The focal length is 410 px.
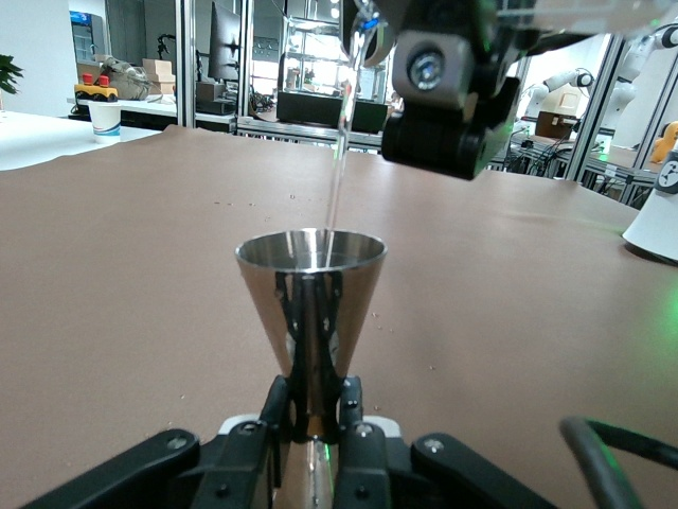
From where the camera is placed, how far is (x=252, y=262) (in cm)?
12.8

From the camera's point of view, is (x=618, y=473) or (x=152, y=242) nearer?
(x=618, y=473)

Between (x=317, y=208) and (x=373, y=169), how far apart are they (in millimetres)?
413

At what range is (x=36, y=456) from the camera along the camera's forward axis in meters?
0.188

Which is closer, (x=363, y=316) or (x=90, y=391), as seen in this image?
(x=363, y=316)

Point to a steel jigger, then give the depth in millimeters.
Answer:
[311,287], 110 millimeters

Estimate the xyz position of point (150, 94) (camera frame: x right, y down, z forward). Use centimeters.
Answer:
(-102.4, -87.8, 218.1)

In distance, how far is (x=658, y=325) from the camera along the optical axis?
39.7 cm

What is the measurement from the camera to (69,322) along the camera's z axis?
11.19 inches

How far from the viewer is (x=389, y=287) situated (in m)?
0.401

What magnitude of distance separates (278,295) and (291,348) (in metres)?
0.019

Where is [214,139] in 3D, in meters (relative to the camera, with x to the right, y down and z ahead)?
(-0.345, -0.323, 1.107)

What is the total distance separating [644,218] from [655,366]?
0.385 meters

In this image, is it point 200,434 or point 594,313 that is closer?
point 200,434

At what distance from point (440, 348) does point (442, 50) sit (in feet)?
0.756

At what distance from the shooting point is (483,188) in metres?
0.948

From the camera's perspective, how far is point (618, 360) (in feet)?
1.083

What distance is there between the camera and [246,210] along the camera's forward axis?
1.877 ft
